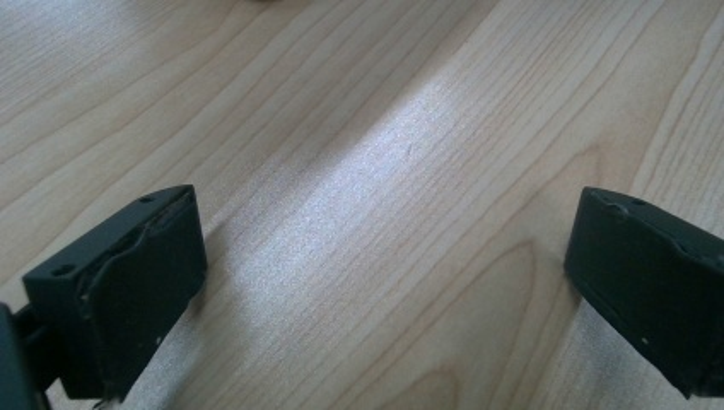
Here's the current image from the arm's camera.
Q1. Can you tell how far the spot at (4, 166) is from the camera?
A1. ~0.108 m.

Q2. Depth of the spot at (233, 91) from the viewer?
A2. ~0.120 m.

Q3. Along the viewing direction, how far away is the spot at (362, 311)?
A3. ~0.095 m.

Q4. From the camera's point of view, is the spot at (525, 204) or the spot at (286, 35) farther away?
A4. The spot at (286, 35).

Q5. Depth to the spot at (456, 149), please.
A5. ~0.114 m.

